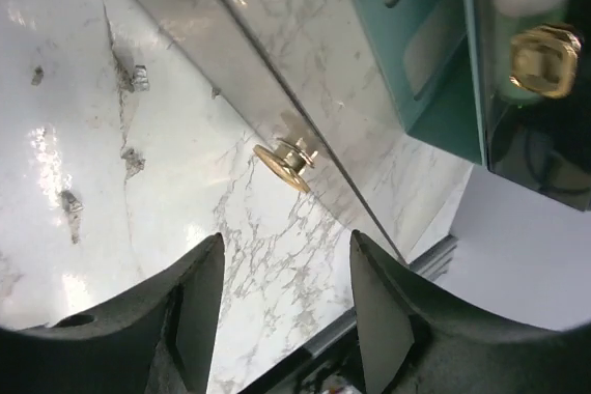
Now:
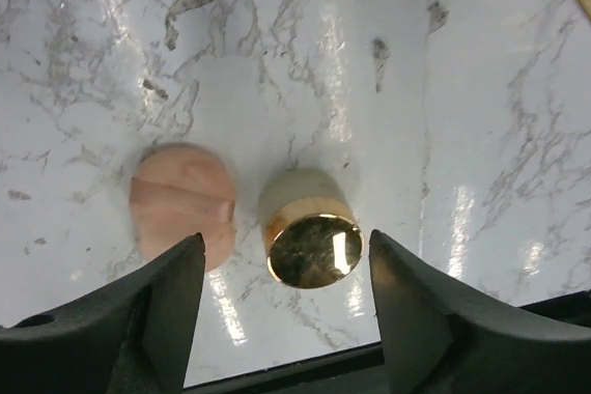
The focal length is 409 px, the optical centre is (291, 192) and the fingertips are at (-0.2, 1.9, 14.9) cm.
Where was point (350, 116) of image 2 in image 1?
[44, 277]
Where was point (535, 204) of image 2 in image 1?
[251, 298]
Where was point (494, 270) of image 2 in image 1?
[226, 363]
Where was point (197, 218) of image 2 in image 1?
out of view
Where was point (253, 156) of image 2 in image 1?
out of view
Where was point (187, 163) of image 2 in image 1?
out of view
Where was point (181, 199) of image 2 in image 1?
out of view
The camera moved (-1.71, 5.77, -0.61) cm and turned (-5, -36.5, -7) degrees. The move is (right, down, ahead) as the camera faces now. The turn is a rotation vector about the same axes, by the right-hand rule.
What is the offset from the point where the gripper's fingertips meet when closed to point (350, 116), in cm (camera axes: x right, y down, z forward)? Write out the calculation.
Match in image 1: (44, 277)
Lens distortion: small
Without the rotation = (44, 277) rotated by (5, 36.5, 7) degrees = (325, 219)
Shift in y = 219 - 116 = 103 px
Pixels from centre = 219 - 192 = 27 px
Depth = (focal length · move down - pixels from centre · move ahead) / shift = (409 · 5.77 - 27 · (-0.61)) / 103 = (2359.93 - (-16.47)) / 103 = 2376.4 / 103 = 23.1 cm
Right of the camera = (x - centre x) · depth / focal length = (350 - 291) · 23.1 / 409 = 3.3 cm
Down from the camera = (y - centre y) · depth / focal length = (116 - 192) · 23.1 / 409 = -4.3 cm
From the fingertips = (right, down, depth) - fingertips = (3.3, -4.3, 23.1) - (-0.2, 1.9, 14.9) = (3.5, -6.2, 8.2) cm
Between the fingers? no
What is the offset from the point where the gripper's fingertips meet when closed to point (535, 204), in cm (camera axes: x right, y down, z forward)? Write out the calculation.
Match in image 1: (251, 298)
Lens distortion: small
Without the rotation = (251, 298) rotated by (5, 36.5, 7) degrees = (520, 284)
Shift in y = 284 - 204 = 80 px
Pixels from centre = 284 - 192 = 92 px
Depth = (focal length · move down - pixels from centre · move ahead) / shift = (409 · 5.77 - 92 · (-0.61)) / 80 = (2359.93 - (-56.12)) / 80 = 2416.05 / 80 = 30.2 cm
Right of the camera ≈ 18.3 cm
Down from the camera ≈ 0.9 cm
From the fingertips = (right, down, depth) - fingertips = (18.3, 0.9, 30.2) - (-0.2, 1.9, 14.9) = (18.5, -1.0, 15.3) cm
Between the fingers? no
